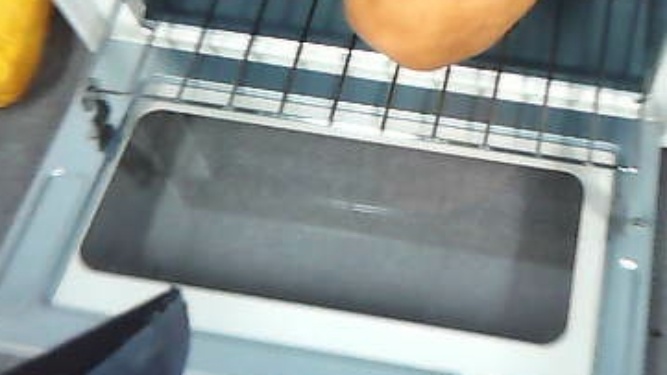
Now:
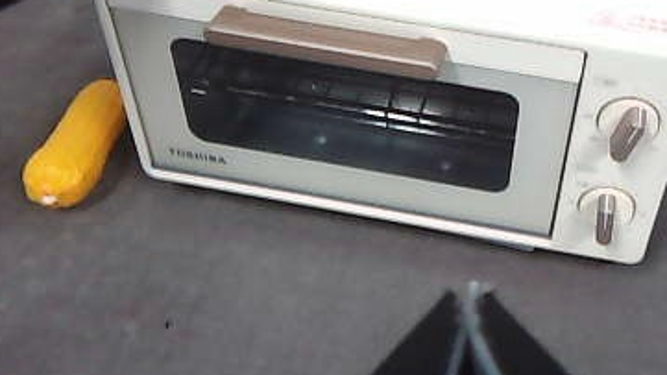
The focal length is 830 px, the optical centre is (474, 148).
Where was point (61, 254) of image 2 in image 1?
[9, 174]
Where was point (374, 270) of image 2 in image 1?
[421, 176]
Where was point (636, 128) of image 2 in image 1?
out of view
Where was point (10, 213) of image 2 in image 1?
out of view
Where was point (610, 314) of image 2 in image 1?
out of view
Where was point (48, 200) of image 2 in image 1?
out of view
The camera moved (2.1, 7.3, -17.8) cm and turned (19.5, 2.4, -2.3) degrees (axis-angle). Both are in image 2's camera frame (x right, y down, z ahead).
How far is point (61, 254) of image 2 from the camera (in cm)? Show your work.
Same point in image 1: (9, 174)
Lens distortion: small
With the camera's turn undone = (9, 174) rotated by (-19.5, -2.4, 2.3) degrees = (-79, 454)
Disparity in y = 454 - 254 = 200 px
Pixels from centre = 454 - 148 = 306 px
Depth = (focal length * move down - pixels from centre * move ahead) / disparity = (830 * 7.3 - 306 * (-17.8)) / 200 = (6059 - (-5446.8)) / 200 = 11505.8 / 200 = 57.5 cm
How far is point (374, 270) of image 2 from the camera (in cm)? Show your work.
Same point in image 1: (421, 176)
Lens distortion: small
With the camera's turn undone = (421, 176) rotated by (-19.5, -2.4, 2.3) degrees = (373, 471)
Disparity in y = 471 - 270 = 201 px
Pixels from centre = 471 - 148 = 323 px
Depth = (focal length * move down - pixels from centre * move ahead) / disparity = (830 * 7.3 - 323 * (-17.8)) / 201 = (6059 - (-5749.4)) / 201 = 11808.4 / 201 = 58.7 cm
